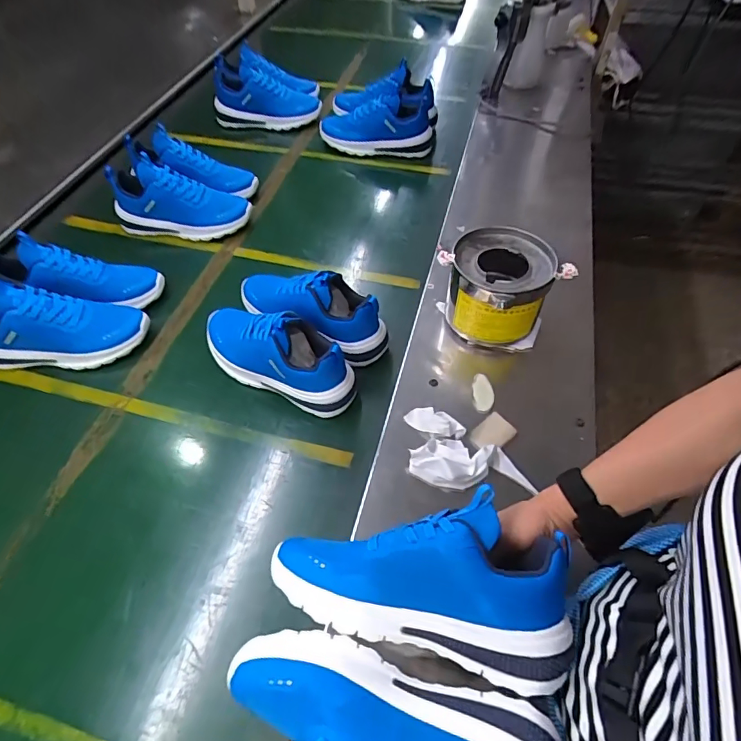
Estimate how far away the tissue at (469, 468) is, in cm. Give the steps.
Edges: (408, 472), (527, 478)
Physical span parallel to the image plane ≈ 14.9 cm
Span in the image = √((527 - 408)² + (478 - 472)²) = 119 px
Focal length ≈ 470 px
Distance from the camera = focal length × physical span / span in the image = 470 × 14.9 / 119 = 58.8 cm
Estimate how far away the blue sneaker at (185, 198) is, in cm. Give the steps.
Edges: (104, 171), (244, 226)
Physical span parallel to the image plane ≈ 27.2 cm
Span in the image = √((244 - 104)² + (226 - 171)²) = 150 px
Distance from the camera = focal length × physical span / span in the image = 470 × 27.2 / 150 = 85.2 cm
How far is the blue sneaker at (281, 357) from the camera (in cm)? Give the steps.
Edges: (206, 322), (356, 389)
Physical span parallel to the image plane ≈ 23.0 cm
Span in the image = √((356 - 206)² + (389 - 322)²) = 164 px
Distance from the camera = focal length × physical span / span in the image = 470 × 23.0 / 164 = 65.9 cm
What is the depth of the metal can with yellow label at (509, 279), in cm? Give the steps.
Edges: (502, 227), (502, 347)
Physical span parallel to the image plane ≈ 17.9 cm
Span in the image = 347 - 227 = 120 px
Distance from the camera = focal length × physical span / span in the image = 470 × 17.9 / 120 = 70.1 cm
